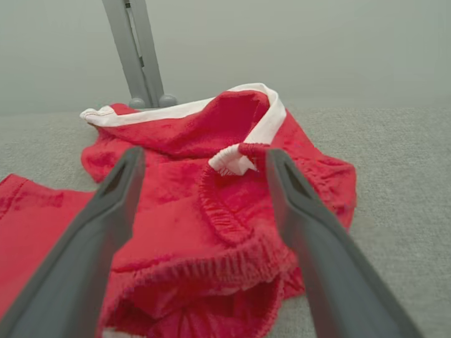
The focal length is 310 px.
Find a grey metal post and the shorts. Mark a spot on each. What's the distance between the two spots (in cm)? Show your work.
Grey metal post: at (120, 7), depth ≈ 57.9 cm
Shorts: at (182, 208), depth ≈ 19.4 cm
Gap across the image ≈ 31.2 cm
Depth gap = 57.9 − 19.4 = 38.5 cm
Distance = √(gap across the image² + depth gap²) = √(31.2² + 38.5²) = 49.6 cm
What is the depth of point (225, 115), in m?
0.232
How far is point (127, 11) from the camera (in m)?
0.587
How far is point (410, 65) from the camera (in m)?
0.576
